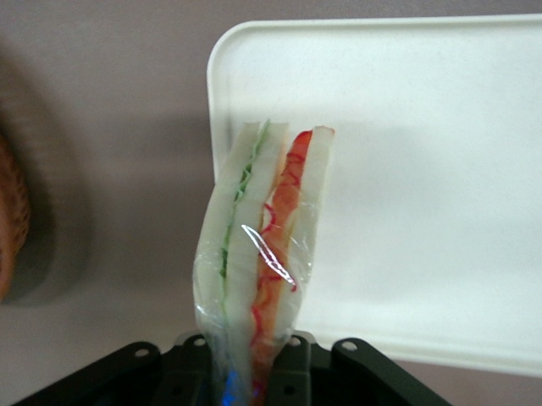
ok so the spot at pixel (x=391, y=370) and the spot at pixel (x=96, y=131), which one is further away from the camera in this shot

spot at pixel (x=96, y=131)

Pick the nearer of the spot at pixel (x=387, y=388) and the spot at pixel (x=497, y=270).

spot at pixel (x=387, y=388)

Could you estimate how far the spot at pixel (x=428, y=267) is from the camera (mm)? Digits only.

264

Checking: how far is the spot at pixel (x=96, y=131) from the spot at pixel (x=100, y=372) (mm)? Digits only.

224

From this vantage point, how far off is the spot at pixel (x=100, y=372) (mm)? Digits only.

97

